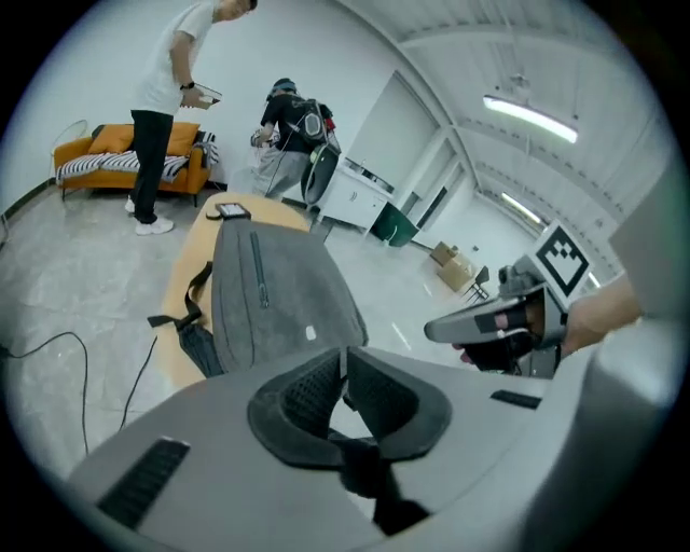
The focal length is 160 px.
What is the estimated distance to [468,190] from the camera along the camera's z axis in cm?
362.9

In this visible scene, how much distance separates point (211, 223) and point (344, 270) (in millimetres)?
1224

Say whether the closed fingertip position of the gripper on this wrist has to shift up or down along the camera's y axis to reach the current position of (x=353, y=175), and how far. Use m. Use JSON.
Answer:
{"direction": "up", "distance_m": 1.176}

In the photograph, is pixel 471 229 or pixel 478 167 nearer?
pixel 478 167

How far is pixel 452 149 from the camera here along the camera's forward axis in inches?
104.00

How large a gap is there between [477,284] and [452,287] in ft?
1.738

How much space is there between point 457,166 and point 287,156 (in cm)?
415.9

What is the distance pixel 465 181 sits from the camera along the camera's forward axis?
3.320m

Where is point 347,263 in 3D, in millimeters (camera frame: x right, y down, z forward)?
(37, -98, 1704)

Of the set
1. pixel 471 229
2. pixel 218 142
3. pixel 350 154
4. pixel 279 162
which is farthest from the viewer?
pixel 471 229

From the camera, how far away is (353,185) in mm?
1804

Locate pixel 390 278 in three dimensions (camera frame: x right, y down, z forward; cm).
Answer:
(56.5, 7.1, 192.4)

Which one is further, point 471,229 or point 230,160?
point 471,229

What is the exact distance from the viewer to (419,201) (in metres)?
3.502

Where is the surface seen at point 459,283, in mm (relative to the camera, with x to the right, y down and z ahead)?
(2206, 195, 2719)

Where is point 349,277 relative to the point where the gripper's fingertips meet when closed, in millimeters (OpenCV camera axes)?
(46, -8, 1425)

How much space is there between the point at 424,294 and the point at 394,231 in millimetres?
1094

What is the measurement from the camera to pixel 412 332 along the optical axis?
53.78 inches

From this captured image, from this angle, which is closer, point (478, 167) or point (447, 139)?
point (447, 139)

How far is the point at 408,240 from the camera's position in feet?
9.410

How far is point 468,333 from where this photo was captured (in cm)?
11.1

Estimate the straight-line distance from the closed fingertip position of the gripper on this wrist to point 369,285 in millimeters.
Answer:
1502

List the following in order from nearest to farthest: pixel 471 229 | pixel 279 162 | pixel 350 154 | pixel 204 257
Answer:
pixel 204 257
pixel 279 162
pixel 350 154
pixel 471 229

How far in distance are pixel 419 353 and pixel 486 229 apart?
475.8cm

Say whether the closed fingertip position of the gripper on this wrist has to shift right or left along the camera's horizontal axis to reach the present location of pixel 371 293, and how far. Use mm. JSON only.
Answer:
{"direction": "right", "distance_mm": 248}

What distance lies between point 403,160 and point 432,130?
86.5cm

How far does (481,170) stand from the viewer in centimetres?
284.2
